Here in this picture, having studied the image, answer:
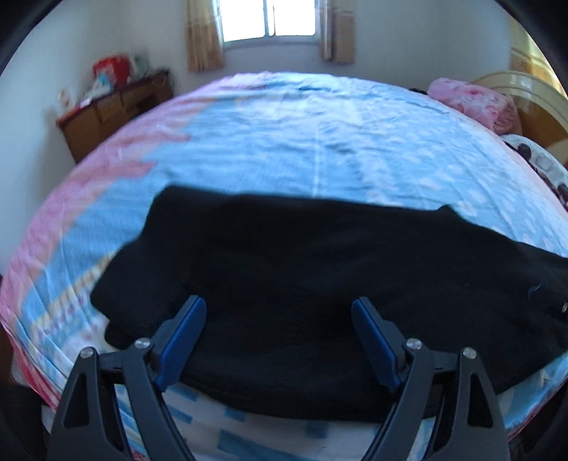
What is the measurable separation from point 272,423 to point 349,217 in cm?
14.9

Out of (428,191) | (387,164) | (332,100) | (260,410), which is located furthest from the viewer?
(332,100)

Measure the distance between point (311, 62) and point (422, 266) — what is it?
2257 millimetres

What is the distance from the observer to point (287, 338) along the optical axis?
0.107 meters

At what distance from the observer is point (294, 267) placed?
5.24 inches

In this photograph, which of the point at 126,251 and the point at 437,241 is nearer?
the point at 126,251

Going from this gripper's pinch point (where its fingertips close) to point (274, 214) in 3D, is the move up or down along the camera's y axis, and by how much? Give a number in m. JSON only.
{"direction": "up", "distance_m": 0.054}

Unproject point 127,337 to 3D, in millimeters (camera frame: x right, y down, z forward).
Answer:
(-83, 53, 91)

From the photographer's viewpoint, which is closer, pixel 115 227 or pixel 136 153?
pixel 115 227

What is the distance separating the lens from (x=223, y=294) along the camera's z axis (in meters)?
0.118

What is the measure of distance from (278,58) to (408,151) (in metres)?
2.080

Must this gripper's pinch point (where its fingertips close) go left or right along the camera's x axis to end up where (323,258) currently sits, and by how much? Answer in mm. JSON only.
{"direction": "right", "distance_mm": 30}

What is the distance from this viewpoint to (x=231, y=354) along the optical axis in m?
0.099

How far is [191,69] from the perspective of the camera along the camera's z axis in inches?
60.87

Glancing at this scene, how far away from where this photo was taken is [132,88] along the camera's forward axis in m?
1.209

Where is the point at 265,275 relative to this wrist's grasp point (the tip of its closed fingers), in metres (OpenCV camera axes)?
(-0.007, -0.015, -0.003)

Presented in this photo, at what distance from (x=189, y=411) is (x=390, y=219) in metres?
0.192

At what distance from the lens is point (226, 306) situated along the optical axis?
0.375 ft

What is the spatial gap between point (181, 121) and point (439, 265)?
0.491m

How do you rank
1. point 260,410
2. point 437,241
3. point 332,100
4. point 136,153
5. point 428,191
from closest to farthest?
1. point 260,410
2. point 437,241
3. point 428,191
4. point 136,153
5. point 332,100

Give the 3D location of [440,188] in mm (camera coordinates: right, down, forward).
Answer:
(206, -69, 213)

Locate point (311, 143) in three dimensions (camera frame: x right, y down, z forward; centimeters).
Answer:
(4.9, -14.2, 28.4)

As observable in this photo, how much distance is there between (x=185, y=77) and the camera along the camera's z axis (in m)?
1.661

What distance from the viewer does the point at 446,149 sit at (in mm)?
295

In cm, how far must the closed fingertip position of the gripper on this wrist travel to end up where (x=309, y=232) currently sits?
5.0

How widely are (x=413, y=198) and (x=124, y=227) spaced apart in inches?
11.44

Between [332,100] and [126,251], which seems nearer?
[126,251]
